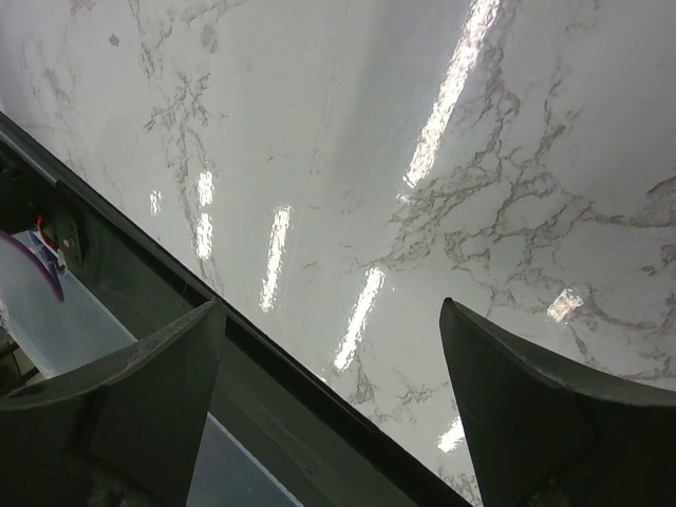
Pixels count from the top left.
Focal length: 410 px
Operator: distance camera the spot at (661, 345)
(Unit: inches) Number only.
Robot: 5.5
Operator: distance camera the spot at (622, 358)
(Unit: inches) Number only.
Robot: 5.9
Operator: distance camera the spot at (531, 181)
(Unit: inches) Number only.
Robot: 5.7
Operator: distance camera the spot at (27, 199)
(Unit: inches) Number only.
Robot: 16.3
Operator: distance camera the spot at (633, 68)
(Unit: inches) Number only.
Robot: 4.6
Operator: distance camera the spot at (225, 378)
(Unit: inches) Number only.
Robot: 13.4
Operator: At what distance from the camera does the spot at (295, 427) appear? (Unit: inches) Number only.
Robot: 12.1
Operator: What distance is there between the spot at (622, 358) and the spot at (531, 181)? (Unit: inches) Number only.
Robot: 2.9
